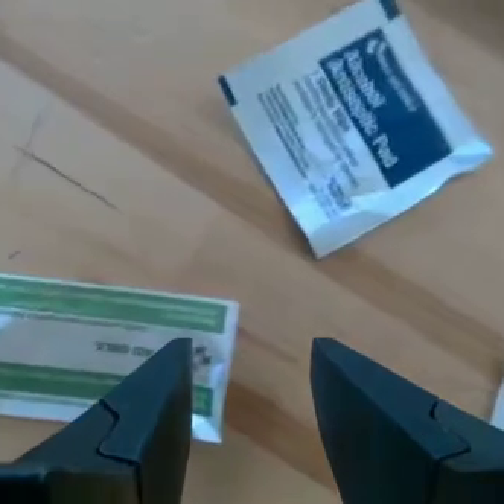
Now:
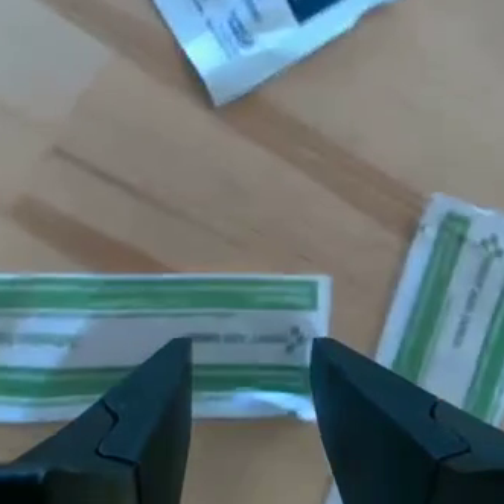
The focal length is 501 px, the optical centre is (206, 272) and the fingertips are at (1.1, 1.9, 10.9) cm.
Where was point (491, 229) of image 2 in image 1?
out of view
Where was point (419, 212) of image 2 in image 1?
out of view
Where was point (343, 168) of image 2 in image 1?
[434, 315]
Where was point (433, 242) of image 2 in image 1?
out of view
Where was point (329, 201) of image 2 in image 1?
[422, 346]
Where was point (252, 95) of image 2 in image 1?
[349, 249]
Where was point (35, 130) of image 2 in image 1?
[153, 274]
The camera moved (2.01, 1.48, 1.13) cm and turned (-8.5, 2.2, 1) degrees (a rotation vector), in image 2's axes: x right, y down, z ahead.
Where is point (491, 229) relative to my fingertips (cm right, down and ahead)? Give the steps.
In image 1: out of view, so can't triangulate
Depth ≈ 11.5 cm
Right of the camera = (x - centre x) · depth / focal length = (491 - 206) · 11.5 / 501 = 6.5 cm
Down from the camera = (y - centre y) · depth / focal length = (229 - 272) · 11.5 / 501 = -1.0 cm
From the fingertips = (right, down, depth) - fingertips = (6.5, -1.0, 11.5) - (1.1, 1.9, 10.9) = (5.4, -2.9, 0.6) cm
Is that point where the fingertips would close? no
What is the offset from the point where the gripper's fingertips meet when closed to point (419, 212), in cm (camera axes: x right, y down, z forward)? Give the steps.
In image 1: out of view, so can't triangulate
Depth ≈ 11.4 cm
Right of the camera = (x - centre x) · depth / focal length = (419 - 206) · 11.4 / 501 = 4.8 cm
Down from the camera = (y - centre y) · depth / focal length = (212 - 272) · 11.4 / 501 = -1.4 cm
From the fingertips = (right, down, depth) - fingertips = (4.8, -1.4, 11.4) - (1.1, 1.9, 10.9) = (3.7, -3.3, 0.5) cm
Is that point where the fingertips would close? no
